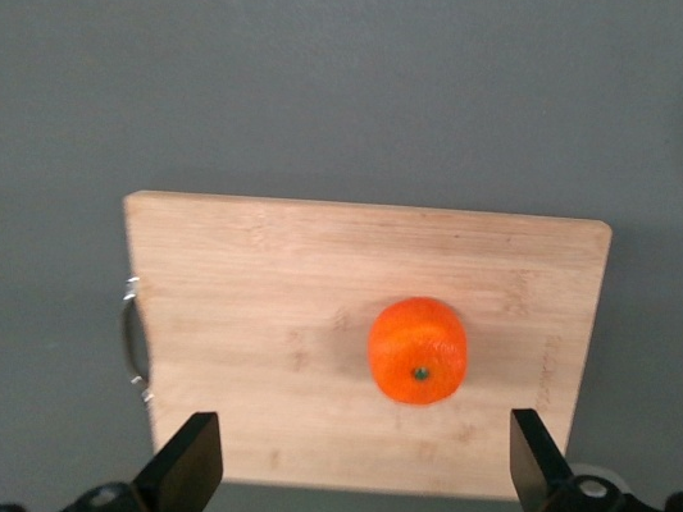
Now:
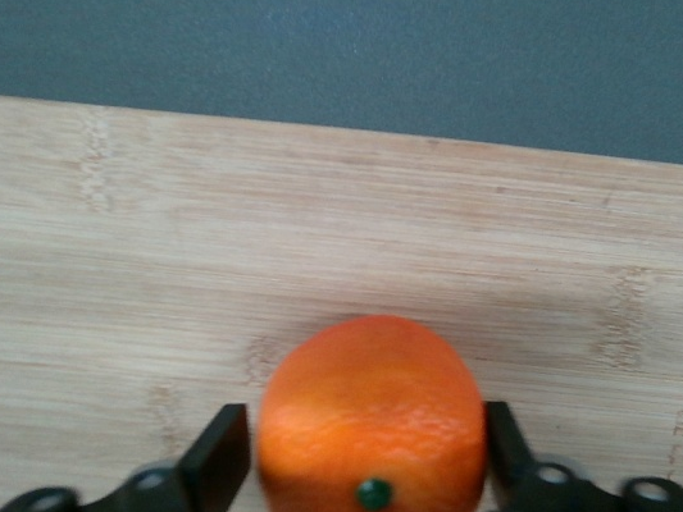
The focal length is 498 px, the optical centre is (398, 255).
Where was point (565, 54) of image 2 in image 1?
[489, 165]
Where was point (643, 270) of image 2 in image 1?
[528, 271]
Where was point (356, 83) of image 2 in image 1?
[384, 183]
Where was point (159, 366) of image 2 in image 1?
[293, 322]
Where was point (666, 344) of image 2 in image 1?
[540, 305]
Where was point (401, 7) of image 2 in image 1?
[405, 145]
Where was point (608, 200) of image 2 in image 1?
[509, 239]
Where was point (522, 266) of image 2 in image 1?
[468, 271]
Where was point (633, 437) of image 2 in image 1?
[525, 348]
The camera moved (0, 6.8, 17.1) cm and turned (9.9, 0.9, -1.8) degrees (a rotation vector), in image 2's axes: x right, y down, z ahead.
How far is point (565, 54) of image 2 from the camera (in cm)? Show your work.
In image 1: (489, 165)
Lens distortion: small
Without the rotation = (489, 165) rotated by (-9.9, -0.9, 1.8) degrees = (481, 255)
Disparity in y = 255 - 54 = 201 px
Pixels from centre = 255 - 255 = 0 px
Depth = (focal length * move down - pixels from centre * move ahead) / disparity = (498 * 6.8 - 0 * 17.1) / 201 = (3386.4 - 0) / 201 = 3386.4 / 201 = 16.8 cm
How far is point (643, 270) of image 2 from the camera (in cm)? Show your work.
In image 1: (528, 271)
Lens distortion: small
Without the rotation = (528, 271) rotated by (-9.9, -0.9, 1.8) degrees = (520, 362)
Disparity in x = 520 - 643 = -123 px
Pixels from centre = 520 - 398 = 122 px
Depth = (focal length * move right - pixels from centre * move ahead) / disparity = (498 * 0 - 122 * 17.1) / (-123) = (0 - 2086.2) / (-123) = -2086.2 / (-123) = 17.0 cm
